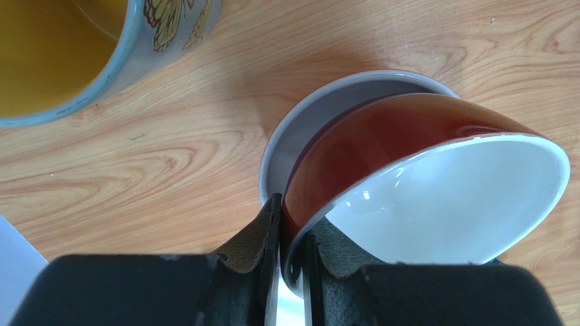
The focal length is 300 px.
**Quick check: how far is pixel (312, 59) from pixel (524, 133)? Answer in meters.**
0.121 meters.

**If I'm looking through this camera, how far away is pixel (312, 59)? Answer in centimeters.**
17.8 centimeters.

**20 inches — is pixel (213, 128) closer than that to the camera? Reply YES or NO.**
YES.

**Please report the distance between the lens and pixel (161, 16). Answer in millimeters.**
73 millimeters.

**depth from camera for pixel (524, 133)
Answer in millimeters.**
86 millimeters.

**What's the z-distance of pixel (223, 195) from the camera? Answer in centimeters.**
22.0 centimeters.

